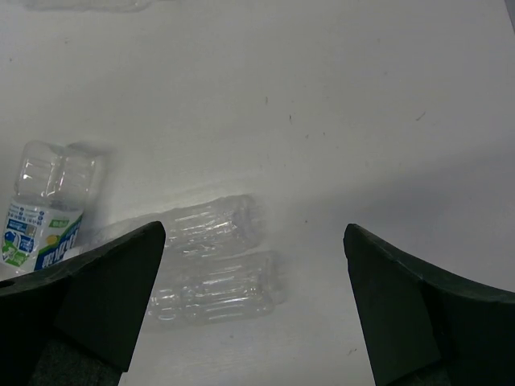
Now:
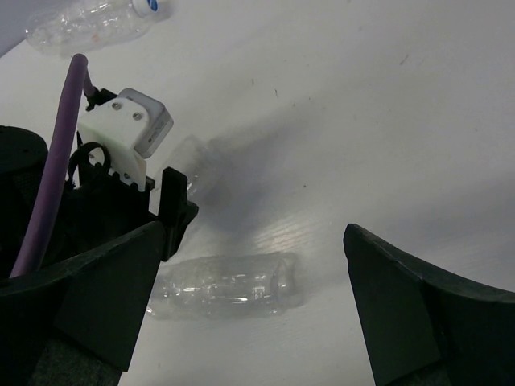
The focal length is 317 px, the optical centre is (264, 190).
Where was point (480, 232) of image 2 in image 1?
hidden
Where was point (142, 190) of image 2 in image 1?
moved
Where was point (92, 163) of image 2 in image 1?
moved
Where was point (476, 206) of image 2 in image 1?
[458, 267]
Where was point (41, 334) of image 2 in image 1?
on the gripper
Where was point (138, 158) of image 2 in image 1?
moved
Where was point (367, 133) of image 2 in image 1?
[375, 182]
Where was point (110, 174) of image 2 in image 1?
moved
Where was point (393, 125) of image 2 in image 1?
[400, 179]
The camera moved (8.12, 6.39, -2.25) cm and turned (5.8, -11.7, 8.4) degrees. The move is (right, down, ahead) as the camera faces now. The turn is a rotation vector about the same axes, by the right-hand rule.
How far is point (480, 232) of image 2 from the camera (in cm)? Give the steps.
In image 1: hidden, so can't triangulate
Depth by eye ≈ 30.3 cm
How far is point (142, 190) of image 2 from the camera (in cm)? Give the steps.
In image 1: it moved, so can't triangulate
Depth by eye ≈ 25.7 cm
